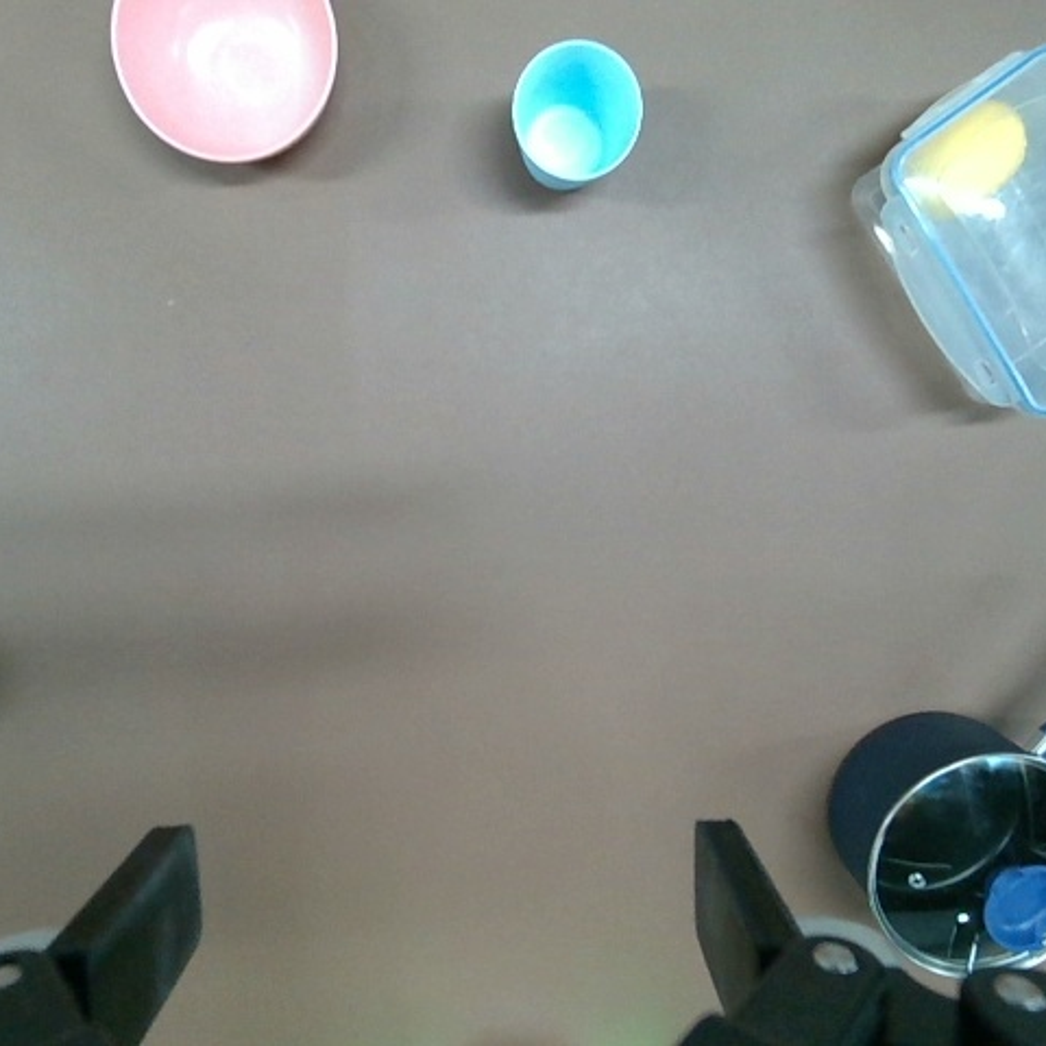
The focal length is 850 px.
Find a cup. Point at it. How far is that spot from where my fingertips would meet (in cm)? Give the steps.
Where the fingertips would meet: pixel (451, 833), depth: about 16.4 cm
Cup: pixel (576, 103), depth: about 54.0 cm
Ahead = object depth - fingertip depth = 54.0 - 16.4 = 37.6 cm
Right of the fingertips: about 5.6 cm
Down from the fingertips: about -33.2 cm
Straight-line distance = sqrt(ahead^2 + right^2 + down^2) = sqrt(37.6^2 + 5.6^2 + (-33.2)^2) = 50.5 cm
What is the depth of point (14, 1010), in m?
0.096
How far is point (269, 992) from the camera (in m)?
0.680
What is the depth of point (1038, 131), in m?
0.512
